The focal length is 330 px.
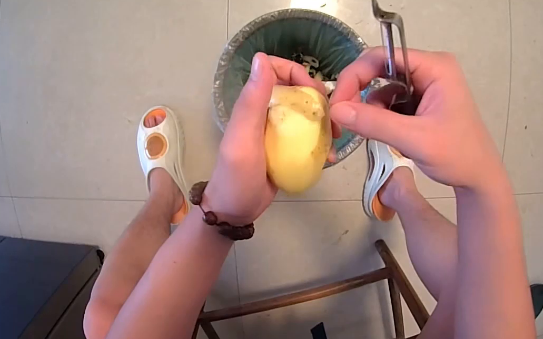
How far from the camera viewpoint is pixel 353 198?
827 millimetres

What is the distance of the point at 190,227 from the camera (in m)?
0.235

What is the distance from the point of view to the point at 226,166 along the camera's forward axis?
20.8cm

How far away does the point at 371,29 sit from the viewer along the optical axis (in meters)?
0.715

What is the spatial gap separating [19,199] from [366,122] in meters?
1.139

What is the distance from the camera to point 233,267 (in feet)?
2.894

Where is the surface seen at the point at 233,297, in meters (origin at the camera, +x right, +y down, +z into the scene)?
(-0.118, 0.383, 0.915)

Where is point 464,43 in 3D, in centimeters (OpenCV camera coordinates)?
(50.5, -34.1, 70.1)

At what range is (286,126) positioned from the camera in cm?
22.6

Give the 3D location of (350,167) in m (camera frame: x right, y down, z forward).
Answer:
(0.199, -0.005, 0.802)

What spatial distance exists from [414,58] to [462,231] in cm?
14.7

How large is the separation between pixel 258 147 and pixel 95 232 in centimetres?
86.8

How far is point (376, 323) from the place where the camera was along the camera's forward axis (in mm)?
969

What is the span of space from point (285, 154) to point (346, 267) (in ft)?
2.459

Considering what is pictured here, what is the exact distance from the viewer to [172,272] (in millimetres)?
239

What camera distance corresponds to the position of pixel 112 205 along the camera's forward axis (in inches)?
33.30
